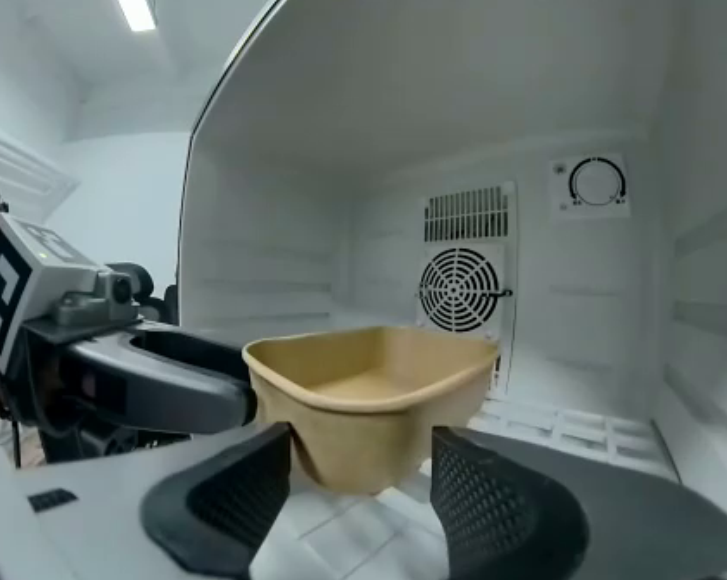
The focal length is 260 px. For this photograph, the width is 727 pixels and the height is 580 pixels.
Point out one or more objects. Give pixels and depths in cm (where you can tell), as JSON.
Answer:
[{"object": "container", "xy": [368, 380], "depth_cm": 17.0}, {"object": "fan grille", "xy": [463, 289], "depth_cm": 23.8}, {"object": "dial", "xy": [596, 185]}]

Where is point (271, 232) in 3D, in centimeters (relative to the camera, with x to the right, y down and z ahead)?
(-10.6, -6.8, 29.2)

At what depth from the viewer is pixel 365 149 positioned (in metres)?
0.241

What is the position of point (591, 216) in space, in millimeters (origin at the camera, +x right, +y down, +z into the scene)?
(182, -61, 168)

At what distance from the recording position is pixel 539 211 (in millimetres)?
198

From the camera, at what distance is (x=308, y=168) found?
27.7 cm

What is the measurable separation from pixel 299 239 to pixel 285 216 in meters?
0.033

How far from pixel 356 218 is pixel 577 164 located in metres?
0.260

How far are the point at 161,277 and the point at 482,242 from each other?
8.723 feet

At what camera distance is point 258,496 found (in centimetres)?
6.4

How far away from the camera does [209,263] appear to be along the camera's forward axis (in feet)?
0.807

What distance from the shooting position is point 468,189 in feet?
0.801

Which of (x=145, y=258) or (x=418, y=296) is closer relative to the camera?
(x=418, y=296)

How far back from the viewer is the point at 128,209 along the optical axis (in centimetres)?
192.1

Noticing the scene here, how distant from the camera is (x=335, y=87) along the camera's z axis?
158mm

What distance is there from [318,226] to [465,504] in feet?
1.059

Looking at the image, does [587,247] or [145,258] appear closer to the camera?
[587,247]
